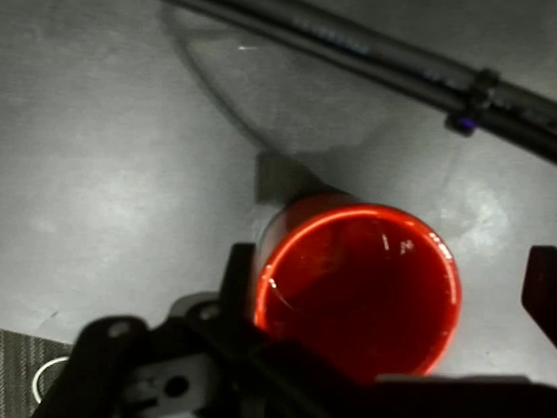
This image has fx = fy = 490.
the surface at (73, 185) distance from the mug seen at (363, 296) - 174 mm
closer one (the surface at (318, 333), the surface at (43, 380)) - the surface at (318, 333)
